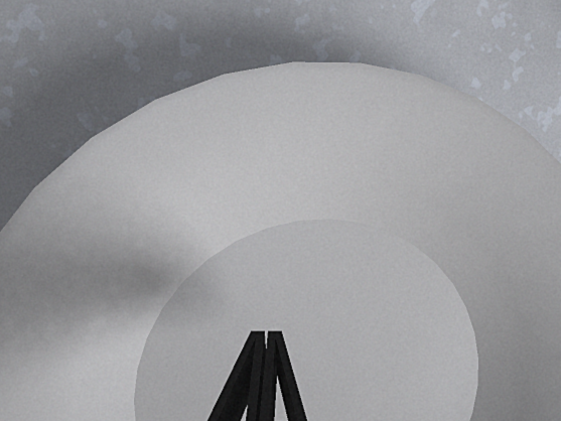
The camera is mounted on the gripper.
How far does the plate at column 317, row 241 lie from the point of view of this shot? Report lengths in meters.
0.142m

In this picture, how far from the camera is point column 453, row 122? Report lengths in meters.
0.126m

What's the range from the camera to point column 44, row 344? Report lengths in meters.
0.124m

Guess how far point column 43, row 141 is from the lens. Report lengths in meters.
0.132m

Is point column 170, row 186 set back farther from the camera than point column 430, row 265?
No

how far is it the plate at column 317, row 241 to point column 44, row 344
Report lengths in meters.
0.080m

